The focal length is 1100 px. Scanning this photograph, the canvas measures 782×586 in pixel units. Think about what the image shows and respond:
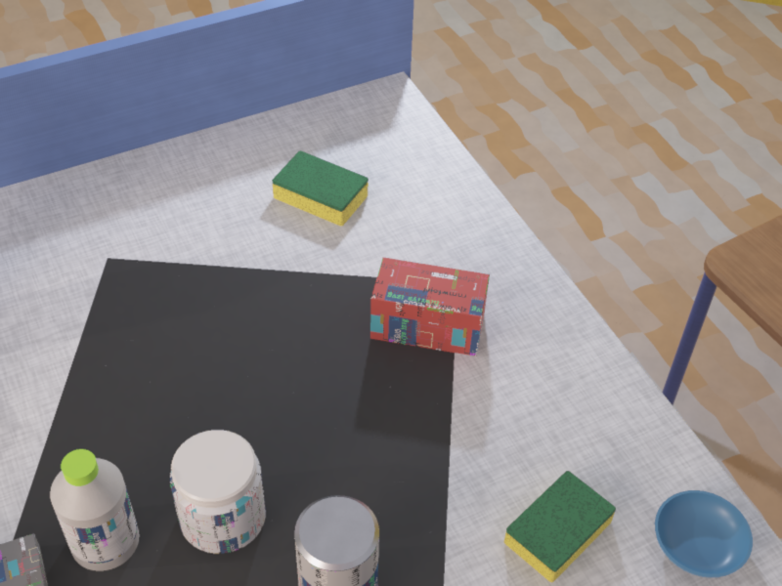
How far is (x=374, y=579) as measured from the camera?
1.001 meters

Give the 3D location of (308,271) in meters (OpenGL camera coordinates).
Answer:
(-0.098, 0.026, -1.312)

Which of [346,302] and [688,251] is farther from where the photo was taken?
[688,251]

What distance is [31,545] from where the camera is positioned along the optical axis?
3.403 ft

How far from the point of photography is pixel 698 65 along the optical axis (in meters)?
2.949

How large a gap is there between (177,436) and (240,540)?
0.155 m

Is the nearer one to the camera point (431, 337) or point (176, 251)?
point (431, 337)

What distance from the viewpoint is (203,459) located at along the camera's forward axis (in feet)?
3.346

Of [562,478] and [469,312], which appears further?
[469,312]

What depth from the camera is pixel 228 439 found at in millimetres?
1035

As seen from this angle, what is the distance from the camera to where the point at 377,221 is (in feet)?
4.494

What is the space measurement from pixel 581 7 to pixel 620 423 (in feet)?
7.143

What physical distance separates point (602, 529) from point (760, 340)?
1.374 m

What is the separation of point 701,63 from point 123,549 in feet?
7.744

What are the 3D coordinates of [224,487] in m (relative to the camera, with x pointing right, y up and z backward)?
(-0.151, -0.177, -1.000)

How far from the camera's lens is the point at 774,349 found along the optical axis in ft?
7.583

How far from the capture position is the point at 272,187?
1406 millimetres

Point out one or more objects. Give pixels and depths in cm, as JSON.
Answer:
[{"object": "bottle", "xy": [94, 511], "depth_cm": 97.9}, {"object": "sponge", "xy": [321, 188], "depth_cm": 136.1}]
